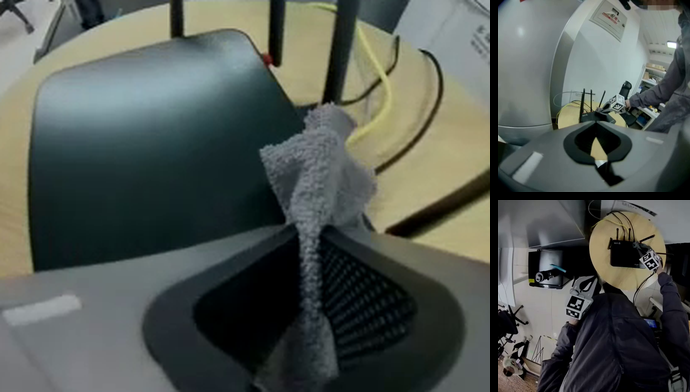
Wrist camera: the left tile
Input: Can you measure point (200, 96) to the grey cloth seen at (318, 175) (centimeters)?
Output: 10.0 centimeters
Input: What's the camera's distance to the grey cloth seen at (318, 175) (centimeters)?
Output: I'd say 11.1 centimeters.
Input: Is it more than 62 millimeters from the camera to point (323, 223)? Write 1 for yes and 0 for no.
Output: 1
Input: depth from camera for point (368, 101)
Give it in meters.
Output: About 0.213 meters.
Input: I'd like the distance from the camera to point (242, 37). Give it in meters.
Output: Looks like 0.182 meters.
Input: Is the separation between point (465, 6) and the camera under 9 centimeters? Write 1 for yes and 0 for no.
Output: 0
